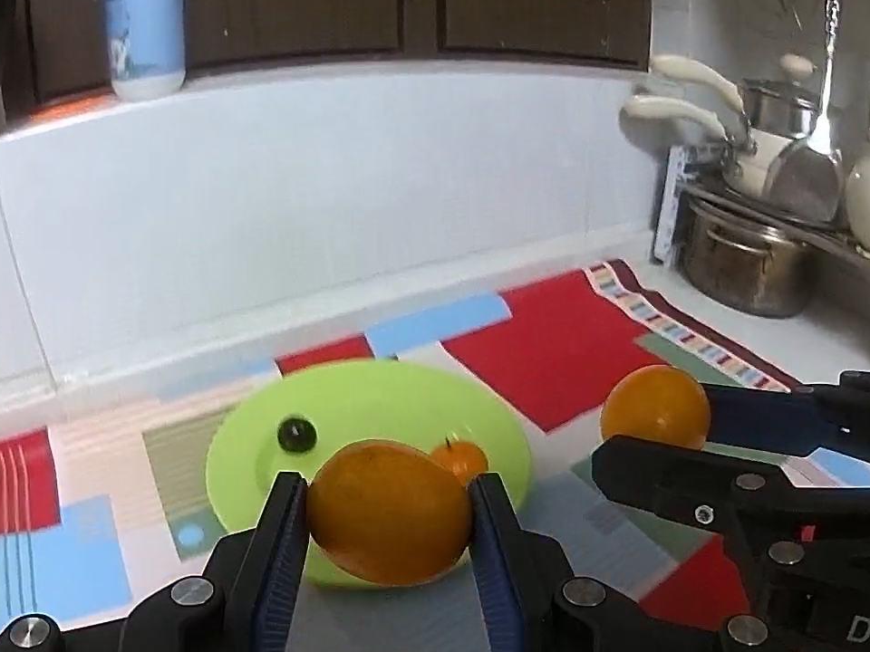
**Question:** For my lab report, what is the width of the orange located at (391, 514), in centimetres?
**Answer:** 3.4 cm, roughly.

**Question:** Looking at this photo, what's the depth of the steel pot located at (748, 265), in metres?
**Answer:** Close to 0.543 m.

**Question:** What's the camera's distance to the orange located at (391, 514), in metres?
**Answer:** The camera is 0.105 m from the orange located at (391, 514).

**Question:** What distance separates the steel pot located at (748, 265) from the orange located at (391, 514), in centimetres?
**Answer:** approx 61.8 cm

